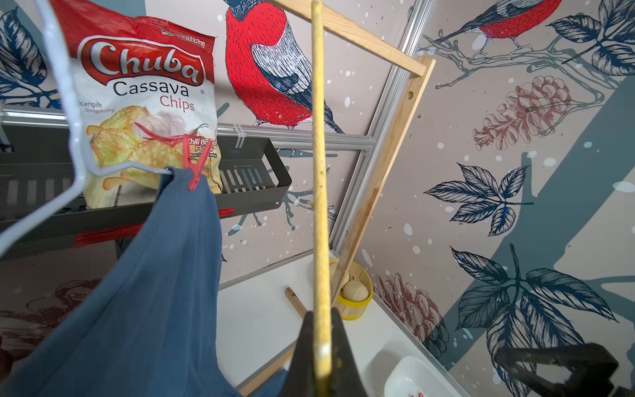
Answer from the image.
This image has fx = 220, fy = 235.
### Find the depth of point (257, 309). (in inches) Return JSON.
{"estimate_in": 23.3}

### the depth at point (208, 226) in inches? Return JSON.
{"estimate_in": 11.5}

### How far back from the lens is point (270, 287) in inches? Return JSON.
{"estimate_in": 25.9}

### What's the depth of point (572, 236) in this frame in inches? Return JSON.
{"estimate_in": 17.3}

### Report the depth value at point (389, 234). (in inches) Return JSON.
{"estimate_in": 29.4}

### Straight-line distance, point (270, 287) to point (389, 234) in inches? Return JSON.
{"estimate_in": 16.3}

